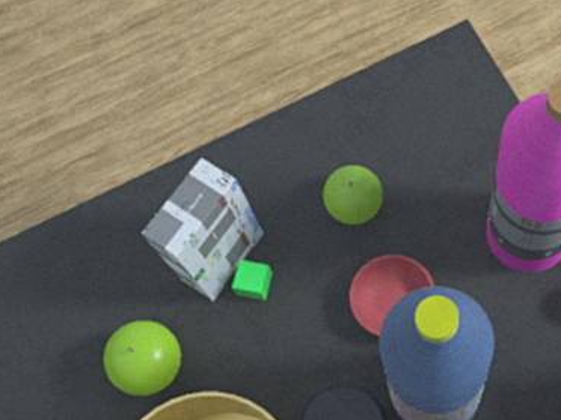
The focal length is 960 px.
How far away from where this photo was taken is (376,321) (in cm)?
97.1

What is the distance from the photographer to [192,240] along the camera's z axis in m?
0.880

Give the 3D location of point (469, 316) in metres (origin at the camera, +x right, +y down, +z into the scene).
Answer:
(0.139, 0.079, 0.699)

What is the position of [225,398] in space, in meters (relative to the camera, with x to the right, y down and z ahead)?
(-0.049, 0.171, 0.884)

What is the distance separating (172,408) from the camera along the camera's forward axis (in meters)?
0.898

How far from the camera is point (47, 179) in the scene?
1.961 meters

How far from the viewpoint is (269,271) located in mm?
997

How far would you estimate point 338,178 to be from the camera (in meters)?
0.981

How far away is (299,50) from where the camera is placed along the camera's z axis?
6.505ft

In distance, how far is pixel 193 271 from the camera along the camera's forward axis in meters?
0.923

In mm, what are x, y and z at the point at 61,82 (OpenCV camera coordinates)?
(-441, -260, 2035)

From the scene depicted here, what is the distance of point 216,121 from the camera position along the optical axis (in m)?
1.953
